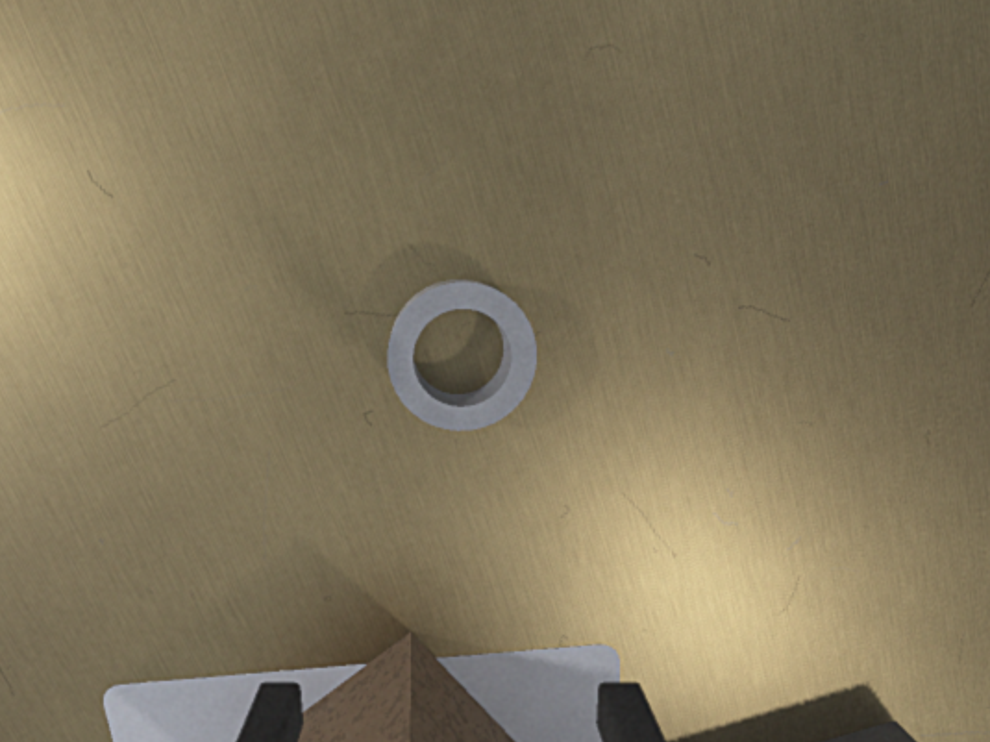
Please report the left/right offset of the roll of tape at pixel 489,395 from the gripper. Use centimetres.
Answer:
1.4 cm right
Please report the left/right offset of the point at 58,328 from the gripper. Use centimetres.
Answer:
13.4 cm left
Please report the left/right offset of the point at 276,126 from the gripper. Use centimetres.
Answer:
5.5 cm left
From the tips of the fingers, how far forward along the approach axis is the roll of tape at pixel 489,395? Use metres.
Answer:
0.095 m
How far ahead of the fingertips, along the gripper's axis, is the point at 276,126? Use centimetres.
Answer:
10.6 cm
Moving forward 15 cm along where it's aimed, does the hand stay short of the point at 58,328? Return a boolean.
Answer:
False
